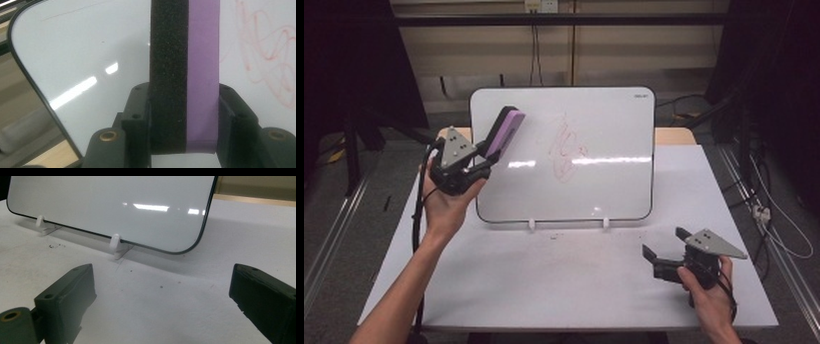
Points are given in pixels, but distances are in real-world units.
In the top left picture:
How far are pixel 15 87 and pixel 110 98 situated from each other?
126.1cm

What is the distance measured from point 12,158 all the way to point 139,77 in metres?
1.788

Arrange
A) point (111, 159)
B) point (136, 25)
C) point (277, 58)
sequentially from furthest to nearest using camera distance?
point (277, 58) → point (136, 25) → point (111, 159)

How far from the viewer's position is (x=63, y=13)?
186 mm

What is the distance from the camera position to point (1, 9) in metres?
1.436

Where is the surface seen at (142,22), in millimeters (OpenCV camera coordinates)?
(-4, -54, 196)

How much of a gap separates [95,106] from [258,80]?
154 millimetres

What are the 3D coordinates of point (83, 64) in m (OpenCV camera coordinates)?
(-0.051, -0.016, 0.178)

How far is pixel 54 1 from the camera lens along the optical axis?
0.186m

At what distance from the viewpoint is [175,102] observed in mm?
89

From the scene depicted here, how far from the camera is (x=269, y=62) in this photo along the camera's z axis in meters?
0.216

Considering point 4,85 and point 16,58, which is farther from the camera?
point 4,85

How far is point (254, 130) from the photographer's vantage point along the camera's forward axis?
0.073 meters

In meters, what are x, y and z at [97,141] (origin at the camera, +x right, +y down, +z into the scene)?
(-0.016, 0.018, 0.069)

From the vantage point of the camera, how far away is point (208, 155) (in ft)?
0.600

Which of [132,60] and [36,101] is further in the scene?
[36,101]

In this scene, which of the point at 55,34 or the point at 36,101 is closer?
the point at 55,34

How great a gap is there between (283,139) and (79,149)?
0.453 ft

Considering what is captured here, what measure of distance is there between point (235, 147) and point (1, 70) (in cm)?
134.5

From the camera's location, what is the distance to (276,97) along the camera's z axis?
0.209m

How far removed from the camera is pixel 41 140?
1671 millimetres

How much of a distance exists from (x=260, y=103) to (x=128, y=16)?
0.147 m

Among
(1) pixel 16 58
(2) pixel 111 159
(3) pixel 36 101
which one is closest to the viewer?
(2) pixel 111 159
